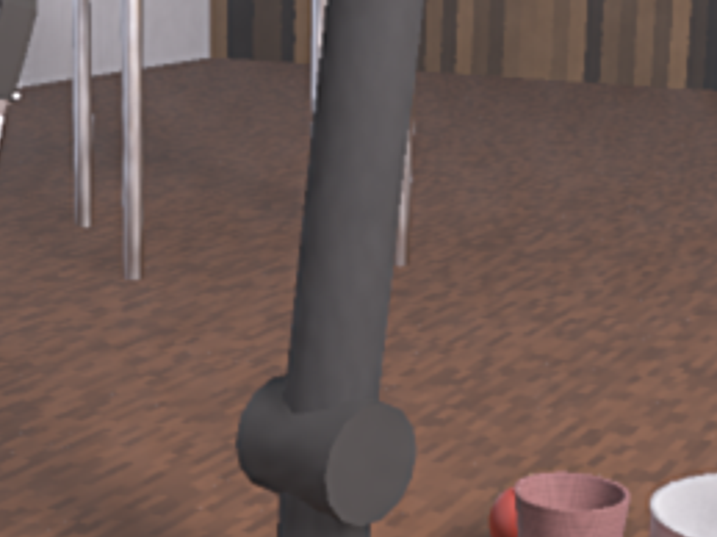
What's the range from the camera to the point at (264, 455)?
Approx. 117.4 cm.

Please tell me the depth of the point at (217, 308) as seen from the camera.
Approx. 215.4 cm.

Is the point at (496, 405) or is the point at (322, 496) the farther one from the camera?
The point at (496, 405).

